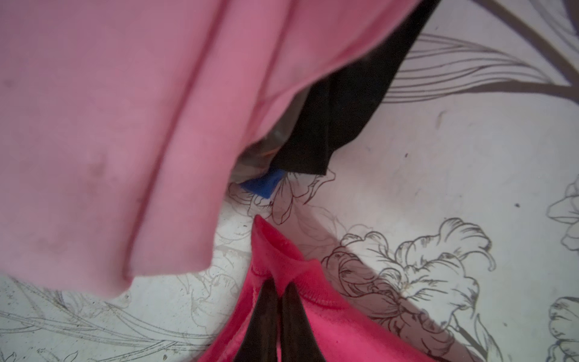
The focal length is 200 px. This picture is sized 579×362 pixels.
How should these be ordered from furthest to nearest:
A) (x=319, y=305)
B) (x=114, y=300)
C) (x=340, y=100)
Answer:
1. (x=114, y=300)
2. (x=319, y=305)
3. (x=340, y=100)

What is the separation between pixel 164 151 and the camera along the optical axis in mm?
39

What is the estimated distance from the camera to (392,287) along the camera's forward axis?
118 mm

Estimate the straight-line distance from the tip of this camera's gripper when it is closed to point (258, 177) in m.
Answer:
0.052

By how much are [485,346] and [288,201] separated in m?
0.141

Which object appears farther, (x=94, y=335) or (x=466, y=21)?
(x=94, y=335)

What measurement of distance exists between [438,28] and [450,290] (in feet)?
0.429

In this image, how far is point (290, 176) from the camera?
0.371 feet

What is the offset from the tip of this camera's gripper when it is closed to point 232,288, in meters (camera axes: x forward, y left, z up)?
(0.029, 0.030, -0.013)

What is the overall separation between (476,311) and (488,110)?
10.4 cm

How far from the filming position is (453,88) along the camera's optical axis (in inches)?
4.01

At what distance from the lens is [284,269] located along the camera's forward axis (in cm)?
9.4

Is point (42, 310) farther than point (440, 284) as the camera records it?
Yes

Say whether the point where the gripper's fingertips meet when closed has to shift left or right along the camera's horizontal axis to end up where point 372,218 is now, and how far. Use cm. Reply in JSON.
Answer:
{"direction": "right", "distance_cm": 5.1}

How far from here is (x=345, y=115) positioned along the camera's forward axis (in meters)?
0.084

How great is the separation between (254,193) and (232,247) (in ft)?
0.119

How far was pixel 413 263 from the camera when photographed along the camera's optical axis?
11.5 centimetres

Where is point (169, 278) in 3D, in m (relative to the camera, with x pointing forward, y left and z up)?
(0.126, 0.070, -0.059)

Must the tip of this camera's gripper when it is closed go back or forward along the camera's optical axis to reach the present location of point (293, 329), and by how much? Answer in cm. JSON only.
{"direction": "back", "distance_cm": 3.0}

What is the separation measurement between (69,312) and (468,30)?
10.97 inches

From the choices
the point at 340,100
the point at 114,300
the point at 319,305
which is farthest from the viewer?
the point at 114,300

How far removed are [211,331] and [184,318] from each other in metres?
0.019

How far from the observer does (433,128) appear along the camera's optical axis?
0.105 meters

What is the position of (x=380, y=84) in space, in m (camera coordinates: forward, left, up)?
(0.081, -0.040, 0.035)

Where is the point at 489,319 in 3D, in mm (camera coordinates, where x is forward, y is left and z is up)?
(117, -120, -77)

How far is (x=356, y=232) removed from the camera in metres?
0.115

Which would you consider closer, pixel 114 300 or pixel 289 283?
pixel 289 283
